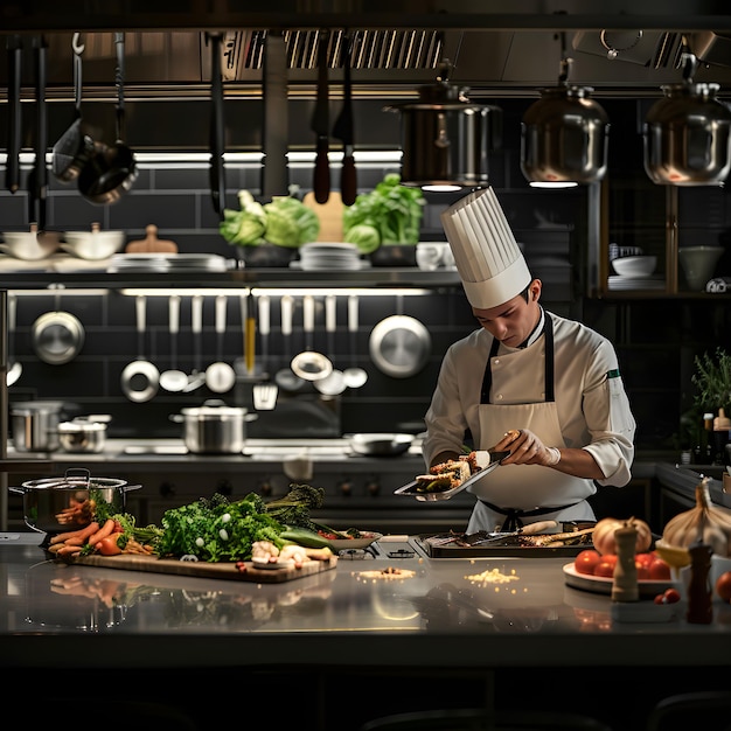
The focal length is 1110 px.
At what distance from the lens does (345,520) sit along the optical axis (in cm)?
491

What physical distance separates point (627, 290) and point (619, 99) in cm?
90

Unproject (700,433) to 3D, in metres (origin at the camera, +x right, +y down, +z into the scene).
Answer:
(1.55, 0.32, 5.16)

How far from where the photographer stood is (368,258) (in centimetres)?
528

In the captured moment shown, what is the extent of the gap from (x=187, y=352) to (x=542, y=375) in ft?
7.85

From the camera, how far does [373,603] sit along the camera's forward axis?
2506mm

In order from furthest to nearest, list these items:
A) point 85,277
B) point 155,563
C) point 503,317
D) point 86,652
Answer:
point 85,277
point 503,317
point 155,563
point 86,652

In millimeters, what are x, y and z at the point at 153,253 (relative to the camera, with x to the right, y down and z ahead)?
(-1003, -528, 5273)

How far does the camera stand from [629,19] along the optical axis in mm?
2561

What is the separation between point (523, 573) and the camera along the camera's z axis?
2.82m

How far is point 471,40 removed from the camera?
3.96 metres

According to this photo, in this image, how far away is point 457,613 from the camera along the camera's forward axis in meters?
2.41

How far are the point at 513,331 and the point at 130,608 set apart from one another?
5.82 feet

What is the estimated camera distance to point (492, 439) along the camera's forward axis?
12.7 feet

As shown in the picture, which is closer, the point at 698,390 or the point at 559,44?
the point at 559,44

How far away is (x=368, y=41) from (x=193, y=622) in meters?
2.57

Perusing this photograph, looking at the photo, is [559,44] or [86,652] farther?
[559,44]

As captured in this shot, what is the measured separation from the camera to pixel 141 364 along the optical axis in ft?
18.5

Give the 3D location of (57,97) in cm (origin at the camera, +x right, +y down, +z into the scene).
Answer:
(-136, -119, 494)

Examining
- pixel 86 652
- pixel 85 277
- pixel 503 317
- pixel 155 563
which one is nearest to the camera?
pixel 86 652

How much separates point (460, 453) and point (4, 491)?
2.21 meters

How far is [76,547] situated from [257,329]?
2.76m

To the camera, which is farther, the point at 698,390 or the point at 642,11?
the point at 698,390
